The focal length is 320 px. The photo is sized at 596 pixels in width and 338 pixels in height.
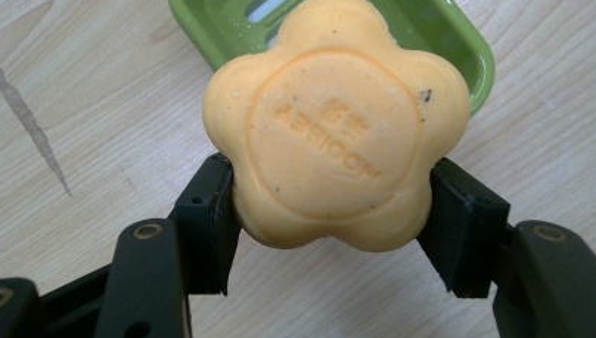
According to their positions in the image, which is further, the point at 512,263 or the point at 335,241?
the point at 335,241

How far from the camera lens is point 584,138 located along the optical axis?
0.506 ft

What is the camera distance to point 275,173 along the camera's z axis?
7.3 cm

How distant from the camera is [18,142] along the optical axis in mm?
183

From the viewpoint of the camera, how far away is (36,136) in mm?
181

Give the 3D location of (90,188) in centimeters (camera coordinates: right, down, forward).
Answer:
(-11.8, 1.1, 17.9)

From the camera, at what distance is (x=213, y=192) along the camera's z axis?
0.074 metres

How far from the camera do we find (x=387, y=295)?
0.167 metres

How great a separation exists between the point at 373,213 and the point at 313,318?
0.394 feet

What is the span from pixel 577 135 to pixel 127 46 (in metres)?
0.234

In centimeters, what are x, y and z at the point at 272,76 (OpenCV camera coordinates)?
(-0.6, -2.1, 7.1)

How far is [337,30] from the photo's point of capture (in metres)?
0.070

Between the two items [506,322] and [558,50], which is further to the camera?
[558,50]

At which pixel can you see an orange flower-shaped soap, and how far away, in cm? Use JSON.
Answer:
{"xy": [334, 120], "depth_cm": 6.9}

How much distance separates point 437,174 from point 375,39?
0.038 meters

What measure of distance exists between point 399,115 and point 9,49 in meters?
0.226

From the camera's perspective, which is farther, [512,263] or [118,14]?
[118,14]

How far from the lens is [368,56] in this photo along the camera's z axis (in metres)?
0.069
